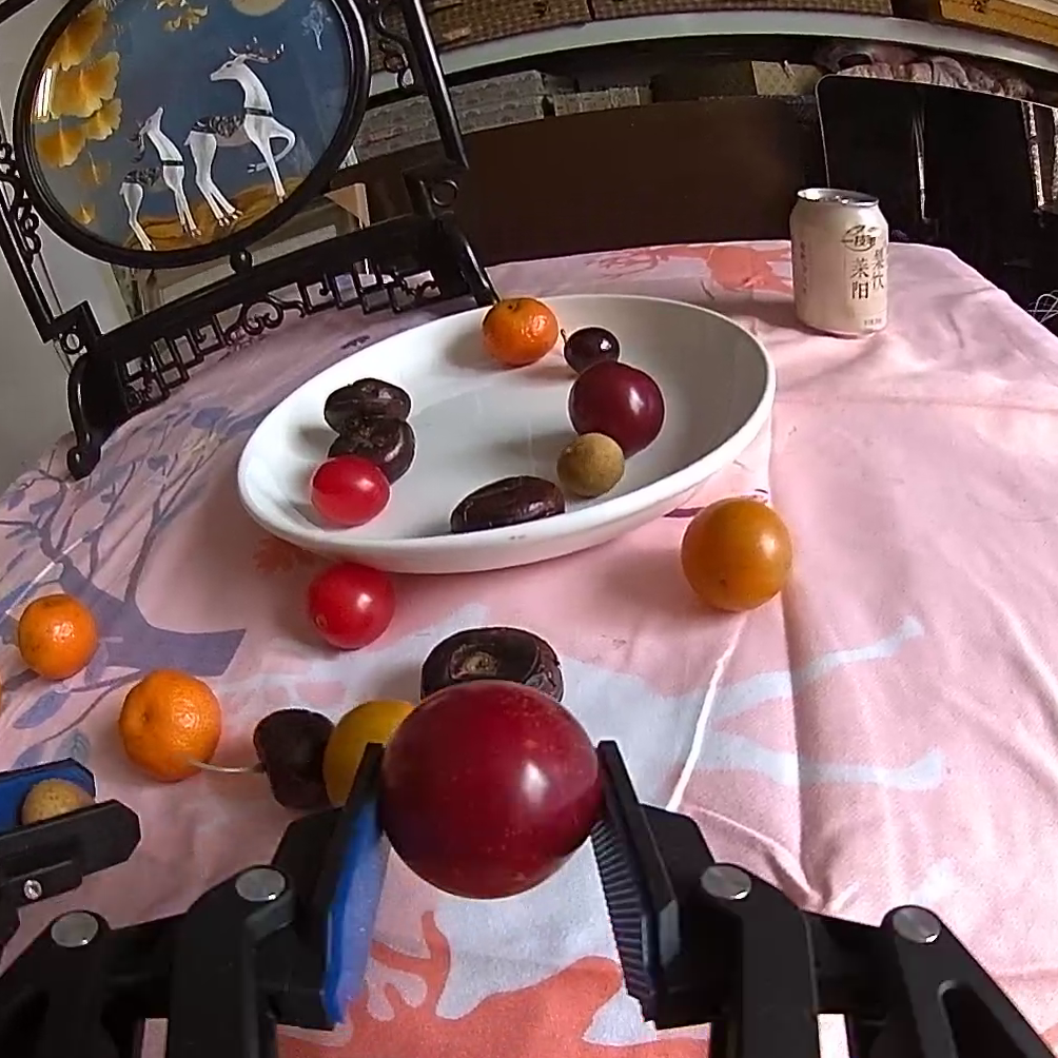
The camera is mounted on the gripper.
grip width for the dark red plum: 37 mm
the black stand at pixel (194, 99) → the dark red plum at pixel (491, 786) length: 559 mm
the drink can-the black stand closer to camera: The drink can
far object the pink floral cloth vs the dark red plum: The pink floral cloth
